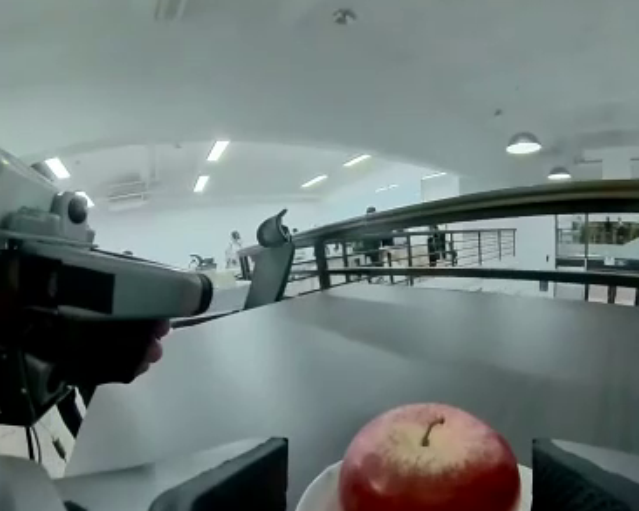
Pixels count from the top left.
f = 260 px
In this image, the depth of the spot at pixel column 365, row 131 is roughly 357 centimeters.
Relative to the camera, the spot at pixel column 535, row 149 sits at a depth of 292 centimeters.
Of the spot at pixel column 196, row 171 and the spot at pixel column 416, row 84, the one sitting further away is the spot at pixel column 196, row 171.
Along the camera's viewing axis, the spot at pixel column 566, row 415 is 13 centimeters out.
The z-distance from the camera to the spot at pixel column 430, row 124 is 393 centimeters.
Seen from the camera, the spot at pixel column 615, row 232 lies at a depth of 391 centimeters.
distance from the spot at pixel column 566, row 415 to the spot at pixel column 196, row 171 is roughly 732 centimeters
